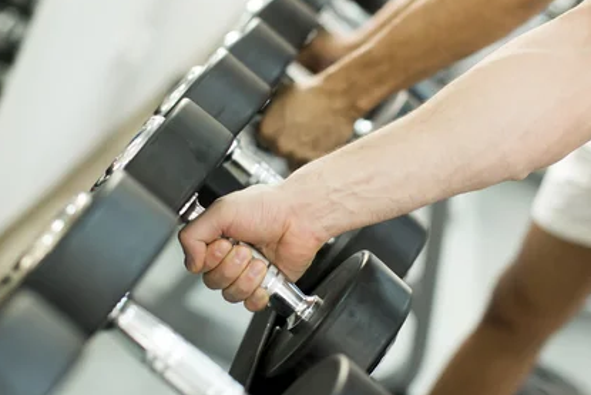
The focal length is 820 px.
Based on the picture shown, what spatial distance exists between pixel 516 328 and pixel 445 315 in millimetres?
1073

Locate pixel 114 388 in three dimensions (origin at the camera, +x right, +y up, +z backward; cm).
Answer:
(-37, -39, -169)

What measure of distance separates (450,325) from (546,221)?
3.63ft

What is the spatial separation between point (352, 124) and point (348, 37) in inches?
10.1

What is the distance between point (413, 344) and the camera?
199 cm

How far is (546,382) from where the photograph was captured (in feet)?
7.08

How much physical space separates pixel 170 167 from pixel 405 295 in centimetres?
21

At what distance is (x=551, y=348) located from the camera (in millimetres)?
2542

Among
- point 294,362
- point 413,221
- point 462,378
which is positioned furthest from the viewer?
point 462,378

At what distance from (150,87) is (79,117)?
23.8 inches

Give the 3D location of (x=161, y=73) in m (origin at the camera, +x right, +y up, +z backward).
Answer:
(-0.46, 0.43, -2.81)

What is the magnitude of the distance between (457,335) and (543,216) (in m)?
1.06

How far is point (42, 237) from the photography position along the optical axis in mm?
547

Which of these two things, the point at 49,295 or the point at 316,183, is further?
the point at 316,183

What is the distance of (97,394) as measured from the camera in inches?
65.3

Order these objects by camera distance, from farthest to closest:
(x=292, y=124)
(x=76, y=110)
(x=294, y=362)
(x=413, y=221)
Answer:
(x=76, y=110)
(x=292, y=124)
(x=413, y=221)
(x=294, y=362)

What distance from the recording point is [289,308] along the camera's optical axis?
688 mm

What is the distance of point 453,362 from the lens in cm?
151

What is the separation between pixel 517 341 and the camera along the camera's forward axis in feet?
4.76

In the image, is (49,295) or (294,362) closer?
(49,295)

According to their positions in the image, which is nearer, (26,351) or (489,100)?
(26,351)

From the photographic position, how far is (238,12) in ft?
11.8

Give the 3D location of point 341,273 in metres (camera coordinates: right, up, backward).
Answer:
(0.04, -0.06, -0.69)
